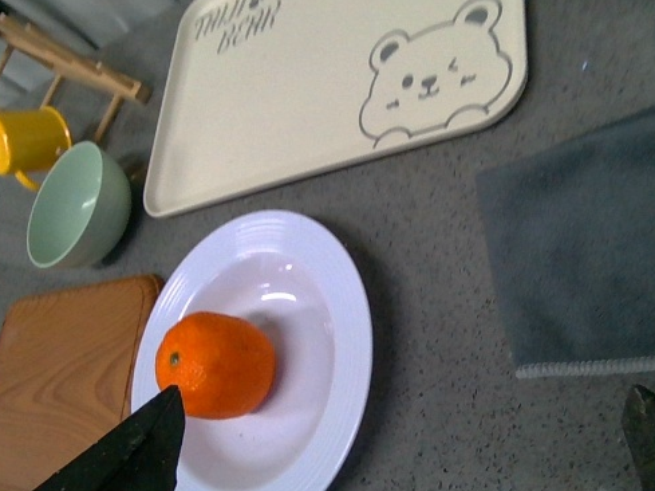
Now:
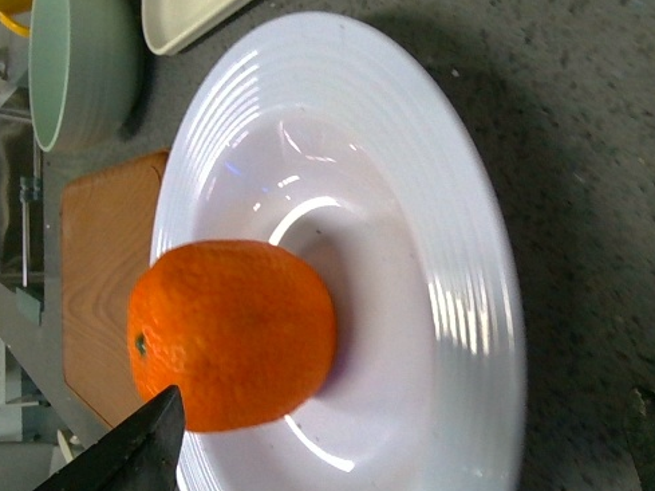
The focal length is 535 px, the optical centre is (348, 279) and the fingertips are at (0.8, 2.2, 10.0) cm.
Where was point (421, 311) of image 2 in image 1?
[327, 351]
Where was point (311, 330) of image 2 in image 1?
[267, 359]
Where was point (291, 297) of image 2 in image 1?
[259, 341]
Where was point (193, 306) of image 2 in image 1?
[214, 334]
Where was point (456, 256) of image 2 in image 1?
[349, 322]
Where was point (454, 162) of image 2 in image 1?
[350, 277]
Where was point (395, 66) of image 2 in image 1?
[326, 237]
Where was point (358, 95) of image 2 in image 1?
[307, 248]
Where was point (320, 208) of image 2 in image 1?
[269, 306]
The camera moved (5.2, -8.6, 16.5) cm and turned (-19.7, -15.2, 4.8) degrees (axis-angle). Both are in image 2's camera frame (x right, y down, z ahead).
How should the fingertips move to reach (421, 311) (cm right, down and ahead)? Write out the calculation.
Same point in image 1: (327, 351)
Lens distortion: small
Without the rotation = (327, 351) rotated by (19.7, 15.2, -4.8) degrees = (471, 159)
Disparity in y = 159 − 311 = -152 px
Pixels from centre = 159 − 279 = -120 px
Depth = (focal length × move down − pixels from centre × move ahead) / disparity = (535 × (-8.6) − (-120) × 16.5) / (-152) = (-4601 − (-1980)) / (-152) = -2621 / (-152) = 17.2 cm
Right of the camera = (x − centre x) × depth / focal length = (421 − 348) × 17.2 / 535 = 2.3 cm
Down from the camera = (y − centre y) × depth / focal length = (311 − 279) × 17.2 / 535 = 1.0 cm
Offset = (right, down, depth) − fingertips = (2.3, 1.0, 17.2) − (0.8, 2.2, 10.0) = (1.5, -1.2, 7.2) cm
Between the fingers? no
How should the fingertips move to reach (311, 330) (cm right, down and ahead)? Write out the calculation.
Same point in image 1: (267, 359)
Lens distortion: small
Without the rotation = (267, 359) rotated by (19.7, 15.2, -4.8) degrees = (410, 173)
Disparity in y = 173 − 330 = -157 px
Pixels from centre = 173 − 279 = -106 px
Depth = (focal length × move down − pixels from centre × move ahead) / disparity = (535 × (-8.6) − (-106) × 16.5) / (-157) = (-4601 − (-1749)) / (-157) = -2852 / (-157) = 18.2 cm
Right of the camera = (x − centre x) × depth / focal length = (311 − 348) × 18.2 / 535 = -1.3 cm
Down from the camera = (y − centre y) × depth / focal length = (330 − 279) × 18.2 / 535 = 1.7 cm
Offset = (right, down, depth) − fingertips = (-1.3, 1.7, 18.2) − (0.8, 2.2, 10.0) = (-2.1, -0.5, 8.2) cm
Between the fingers? no
